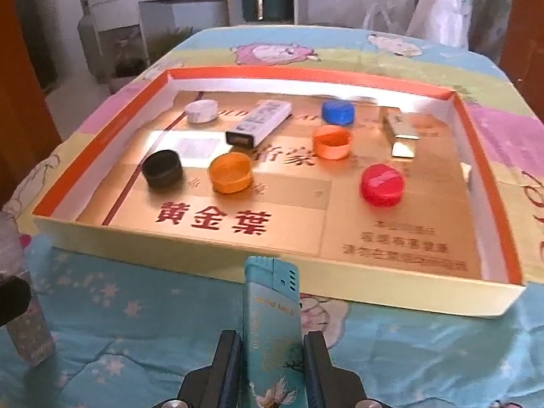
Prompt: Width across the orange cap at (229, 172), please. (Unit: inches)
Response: 1.1 in

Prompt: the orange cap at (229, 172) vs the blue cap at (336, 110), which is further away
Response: The blue cap

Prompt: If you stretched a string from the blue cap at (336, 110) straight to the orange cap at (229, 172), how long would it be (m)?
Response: 0.119 m

